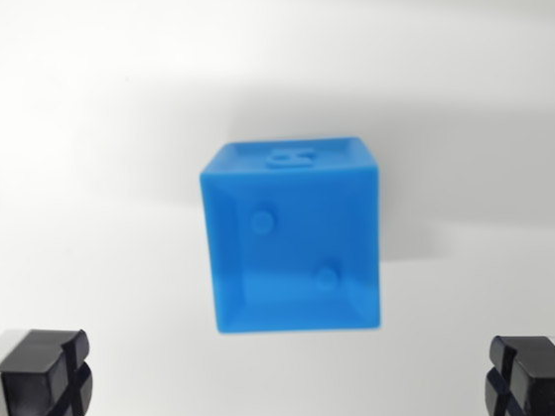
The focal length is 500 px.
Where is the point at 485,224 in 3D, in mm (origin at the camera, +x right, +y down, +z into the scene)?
(84, 7, 200)

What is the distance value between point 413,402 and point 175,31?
7.25 inches

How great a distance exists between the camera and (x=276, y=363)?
0.221m

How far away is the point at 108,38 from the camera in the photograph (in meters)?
0.187

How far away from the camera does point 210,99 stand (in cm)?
19.1

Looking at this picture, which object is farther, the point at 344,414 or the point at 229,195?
the point at 344,414

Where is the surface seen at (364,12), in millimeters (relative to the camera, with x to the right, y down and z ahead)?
(31, -70, 181)

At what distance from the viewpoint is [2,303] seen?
8.55 inches

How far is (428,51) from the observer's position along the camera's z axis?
0.600ft

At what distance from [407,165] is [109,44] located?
4.71 inches

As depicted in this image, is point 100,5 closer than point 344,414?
Yes

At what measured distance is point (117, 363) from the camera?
0.223 metres

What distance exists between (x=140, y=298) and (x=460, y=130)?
0.146m

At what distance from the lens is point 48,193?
203 millimetres

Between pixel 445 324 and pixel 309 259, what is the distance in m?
0.090

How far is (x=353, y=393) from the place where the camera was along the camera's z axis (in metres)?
0.223

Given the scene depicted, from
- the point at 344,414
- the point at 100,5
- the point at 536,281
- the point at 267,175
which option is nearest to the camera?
the point at 267,175

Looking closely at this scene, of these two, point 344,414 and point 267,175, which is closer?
point 267,175

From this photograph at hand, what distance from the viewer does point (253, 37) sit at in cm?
18.4

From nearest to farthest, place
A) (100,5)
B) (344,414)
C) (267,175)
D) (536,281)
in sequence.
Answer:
(267,175) → (100,5) → (536,281) → (344,414)

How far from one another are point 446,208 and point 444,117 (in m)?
0.036

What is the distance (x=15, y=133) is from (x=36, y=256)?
0.050 m

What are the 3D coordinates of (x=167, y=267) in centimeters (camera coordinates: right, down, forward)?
(-4.5, 2.5, 21.0)
